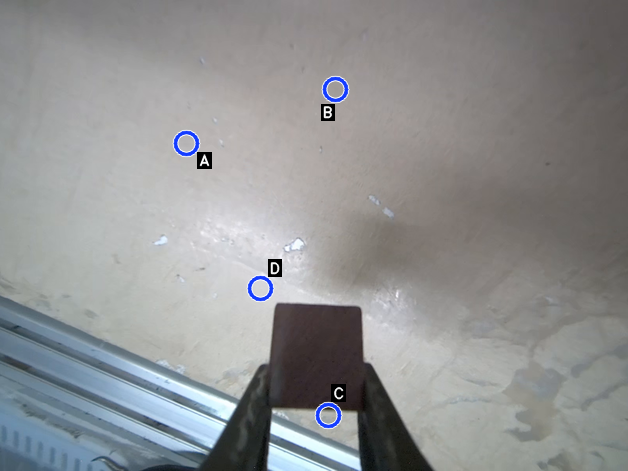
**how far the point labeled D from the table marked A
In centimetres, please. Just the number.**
8.4

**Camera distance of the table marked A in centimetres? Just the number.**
14.0

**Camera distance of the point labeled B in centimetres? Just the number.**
12.4

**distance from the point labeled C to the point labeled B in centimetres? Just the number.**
17.7

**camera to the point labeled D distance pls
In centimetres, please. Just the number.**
15.5

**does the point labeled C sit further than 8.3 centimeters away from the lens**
Yes.

